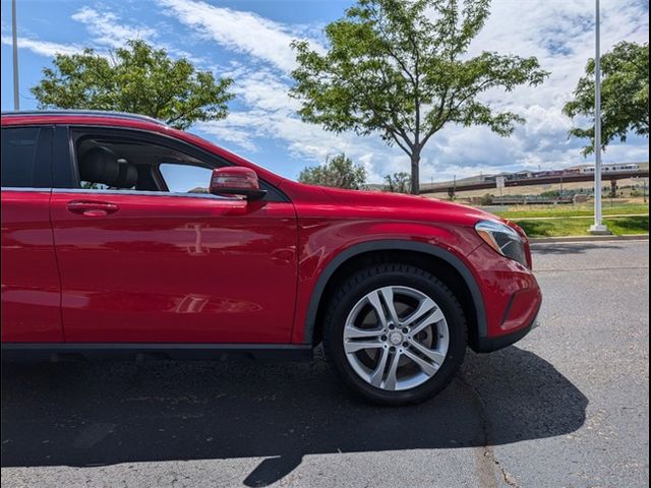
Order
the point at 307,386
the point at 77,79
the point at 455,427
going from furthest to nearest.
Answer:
1. the point at 77,79
2. the point at 307,386
3. the point at 455,427

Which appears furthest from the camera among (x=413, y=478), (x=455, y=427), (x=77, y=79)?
(x=77, y=79)

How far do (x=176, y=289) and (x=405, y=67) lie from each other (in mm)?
13088

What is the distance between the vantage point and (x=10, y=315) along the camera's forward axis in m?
2.70

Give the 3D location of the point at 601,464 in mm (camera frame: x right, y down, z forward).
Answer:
(1301, 1037, 2307)

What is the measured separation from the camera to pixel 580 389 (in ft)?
10.4

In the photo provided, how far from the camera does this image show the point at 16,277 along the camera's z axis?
2.70 m

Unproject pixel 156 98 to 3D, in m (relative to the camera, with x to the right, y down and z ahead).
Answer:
(-5.51, -4.75, 15.94)

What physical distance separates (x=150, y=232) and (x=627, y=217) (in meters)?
18.2

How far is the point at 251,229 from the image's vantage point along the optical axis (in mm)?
2766

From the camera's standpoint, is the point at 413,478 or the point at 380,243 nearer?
the point at 413,478

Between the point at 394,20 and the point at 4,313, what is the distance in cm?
1338

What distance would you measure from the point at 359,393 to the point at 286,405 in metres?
0.46

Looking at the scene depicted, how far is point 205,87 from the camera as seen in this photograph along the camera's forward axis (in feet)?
55.8

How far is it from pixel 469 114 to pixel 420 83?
1.84 meters

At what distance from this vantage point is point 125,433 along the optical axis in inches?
104

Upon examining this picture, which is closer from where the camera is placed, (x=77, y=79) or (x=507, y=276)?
(x=507, y=276)

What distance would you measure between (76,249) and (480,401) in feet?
8.29

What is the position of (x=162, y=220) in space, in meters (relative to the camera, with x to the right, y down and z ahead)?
(-0.91, -0.13, 2.72)

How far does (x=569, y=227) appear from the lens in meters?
14.5

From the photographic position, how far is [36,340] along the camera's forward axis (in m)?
2.76

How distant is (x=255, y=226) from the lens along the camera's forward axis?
9.09ft
